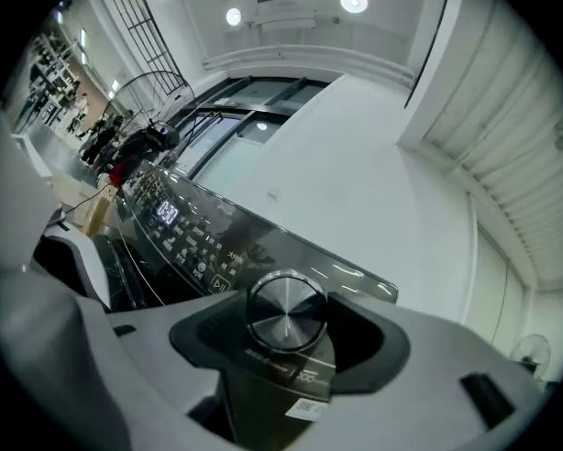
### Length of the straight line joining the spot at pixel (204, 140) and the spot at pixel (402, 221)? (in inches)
Approximately 113.1 in.

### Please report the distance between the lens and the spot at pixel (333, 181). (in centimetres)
Roughly 100.2 cm.

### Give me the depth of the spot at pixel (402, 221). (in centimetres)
The spot at pixel (402, 221) sits about 83.3 cm away.

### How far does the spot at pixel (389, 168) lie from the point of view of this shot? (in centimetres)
Depth: 98.8 cm.

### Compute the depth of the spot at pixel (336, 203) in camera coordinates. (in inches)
37.0 in, roughly.

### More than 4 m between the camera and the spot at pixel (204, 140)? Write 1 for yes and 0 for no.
0

